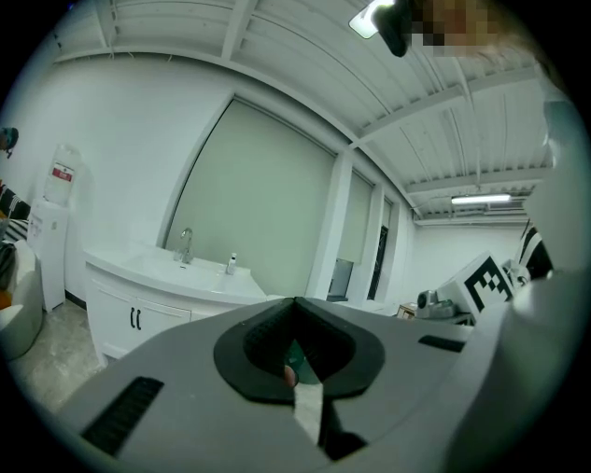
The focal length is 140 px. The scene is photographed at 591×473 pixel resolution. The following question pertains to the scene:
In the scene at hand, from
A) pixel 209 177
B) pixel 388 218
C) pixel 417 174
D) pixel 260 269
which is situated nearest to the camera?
pixel 209 177

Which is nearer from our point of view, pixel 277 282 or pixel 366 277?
pixel 277 282

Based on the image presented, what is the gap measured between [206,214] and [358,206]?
77.22 inches

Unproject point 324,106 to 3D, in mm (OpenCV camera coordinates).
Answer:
(336, -1464, 1223)

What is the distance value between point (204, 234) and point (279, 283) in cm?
85.6

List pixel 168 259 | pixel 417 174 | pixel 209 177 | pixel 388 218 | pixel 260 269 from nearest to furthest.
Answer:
pixel 168 259 → pixel 209 177 → pixel 260 269 → pixel 417 174 → pixel 388 218

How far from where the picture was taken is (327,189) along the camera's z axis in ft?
5.543

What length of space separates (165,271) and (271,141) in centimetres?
145.7

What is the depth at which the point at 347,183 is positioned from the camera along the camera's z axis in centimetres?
167.1

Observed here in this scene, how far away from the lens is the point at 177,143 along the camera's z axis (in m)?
0.760

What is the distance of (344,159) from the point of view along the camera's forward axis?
1633 millimetres

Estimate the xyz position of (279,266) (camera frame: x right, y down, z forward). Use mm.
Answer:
(-161, 305, 1405)

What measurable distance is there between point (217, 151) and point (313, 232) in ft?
4.225

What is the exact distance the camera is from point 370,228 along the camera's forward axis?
210.9 cm

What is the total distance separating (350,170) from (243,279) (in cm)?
178.7

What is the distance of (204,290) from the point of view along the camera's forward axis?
53.5 cm

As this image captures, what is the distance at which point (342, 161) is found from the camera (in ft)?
5.387

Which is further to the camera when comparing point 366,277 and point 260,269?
point 366,277

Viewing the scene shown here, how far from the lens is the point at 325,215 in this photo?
65.65 inches

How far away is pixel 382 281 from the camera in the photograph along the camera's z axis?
2432 mm

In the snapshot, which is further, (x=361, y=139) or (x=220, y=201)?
(x=361, y=139)

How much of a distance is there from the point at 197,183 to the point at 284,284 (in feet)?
4.169

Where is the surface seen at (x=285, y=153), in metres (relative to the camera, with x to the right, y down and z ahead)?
(-0.108, -0.901, 1.380)
